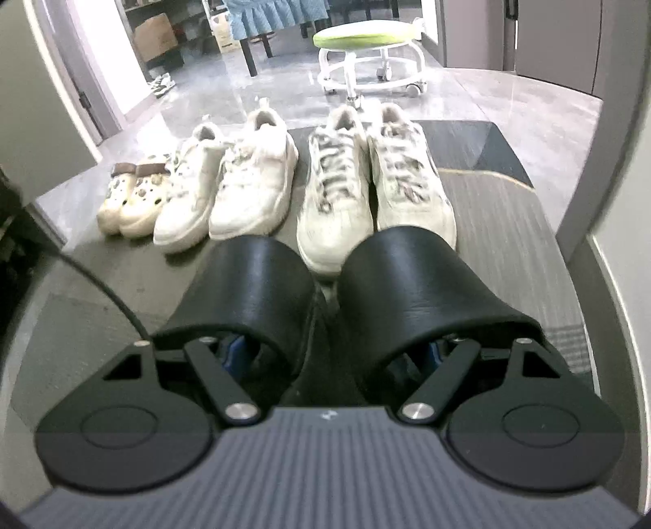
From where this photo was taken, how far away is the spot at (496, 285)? ~316 mm
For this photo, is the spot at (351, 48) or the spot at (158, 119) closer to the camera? the spot at (351, 48)
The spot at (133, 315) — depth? ~356 mm
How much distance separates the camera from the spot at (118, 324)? ~351 mm
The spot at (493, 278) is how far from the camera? ~323 mm
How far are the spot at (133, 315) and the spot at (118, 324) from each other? ~32 mm
